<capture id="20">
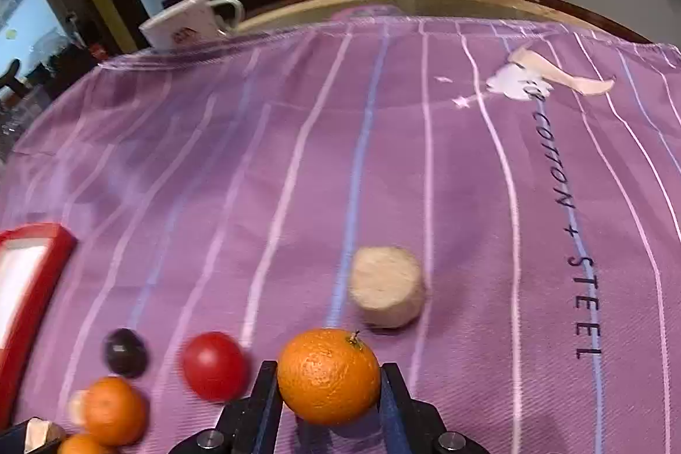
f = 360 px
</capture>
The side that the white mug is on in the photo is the left.
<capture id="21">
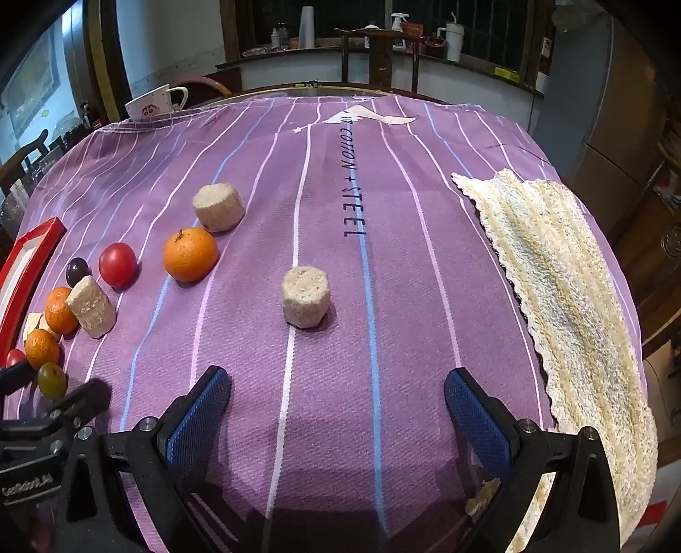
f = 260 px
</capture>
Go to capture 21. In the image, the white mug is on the left.
